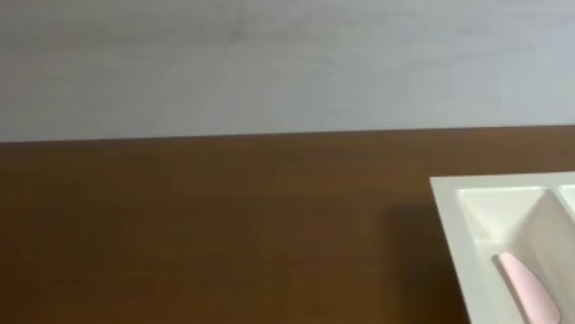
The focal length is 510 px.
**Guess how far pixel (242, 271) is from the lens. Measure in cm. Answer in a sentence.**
The depth is 40.0 cm.

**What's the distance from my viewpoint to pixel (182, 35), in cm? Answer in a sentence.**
It's about 60.9 cm away.

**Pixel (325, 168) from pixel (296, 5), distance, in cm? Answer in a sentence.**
That's roughly 18.3 cm.

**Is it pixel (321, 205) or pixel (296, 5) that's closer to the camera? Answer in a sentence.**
Pixel (321, 205) sits closer.

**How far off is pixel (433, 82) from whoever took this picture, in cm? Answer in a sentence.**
That's 59.2 cm.

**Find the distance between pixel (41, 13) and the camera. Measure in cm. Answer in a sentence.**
That's 62.0 cm.

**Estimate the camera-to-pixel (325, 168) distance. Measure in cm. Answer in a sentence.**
The depth is 54.5 cm.

